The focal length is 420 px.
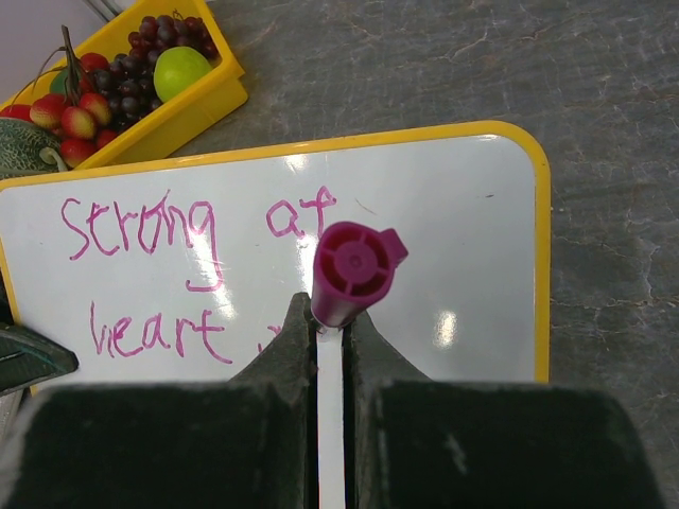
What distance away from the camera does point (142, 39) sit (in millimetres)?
527

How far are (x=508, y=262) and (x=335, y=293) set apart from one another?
0.14m

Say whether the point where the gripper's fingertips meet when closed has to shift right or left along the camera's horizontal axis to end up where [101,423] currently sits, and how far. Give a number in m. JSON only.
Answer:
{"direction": "left", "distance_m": 0.016}

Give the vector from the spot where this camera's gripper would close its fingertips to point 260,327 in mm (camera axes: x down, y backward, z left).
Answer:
(22, -83, 41)

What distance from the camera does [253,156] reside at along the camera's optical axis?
213 mm

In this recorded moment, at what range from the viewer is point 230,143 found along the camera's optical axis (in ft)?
1.61

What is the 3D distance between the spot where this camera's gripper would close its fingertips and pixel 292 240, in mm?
75

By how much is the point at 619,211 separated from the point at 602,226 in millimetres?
17

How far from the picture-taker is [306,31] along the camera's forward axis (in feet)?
1.69

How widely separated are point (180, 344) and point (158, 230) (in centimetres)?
7.1

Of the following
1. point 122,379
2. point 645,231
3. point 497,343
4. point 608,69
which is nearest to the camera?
point 497,343

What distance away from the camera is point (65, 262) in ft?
0.89

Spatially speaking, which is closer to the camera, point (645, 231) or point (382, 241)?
point (382, 241)

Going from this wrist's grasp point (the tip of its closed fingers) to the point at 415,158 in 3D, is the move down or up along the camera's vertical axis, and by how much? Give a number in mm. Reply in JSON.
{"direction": "up", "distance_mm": 62}

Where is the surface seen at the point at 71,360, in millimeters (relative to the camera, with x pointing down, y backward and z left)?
(73, -284, 184)

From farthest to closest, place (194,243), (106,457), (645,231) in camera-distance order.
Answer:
(645,231), (194,243), (106,457)

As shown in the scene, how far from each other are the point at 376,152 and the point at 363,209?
27 mm

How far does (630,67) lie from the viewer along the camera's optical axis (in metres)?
0.35

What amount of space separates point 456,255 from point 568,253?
6.68 inches

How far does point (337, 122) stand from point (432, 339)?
30.6 cm

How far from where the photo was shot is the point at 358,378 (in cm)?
8.5

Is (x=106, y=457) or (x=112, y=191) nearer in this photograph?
(x=106, y=457)

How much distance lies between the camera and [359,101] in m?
0.44

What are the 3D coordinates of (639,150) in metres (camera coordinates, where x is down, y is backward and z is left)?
(-0.082, -0.320, -0.235)

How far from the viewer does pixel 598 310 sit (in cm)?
28.9

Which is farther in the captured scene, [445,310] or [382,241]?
[445,310]

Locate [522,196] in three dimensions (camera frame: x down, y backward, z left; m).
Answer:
(-0.025, -0.176, -0.079)
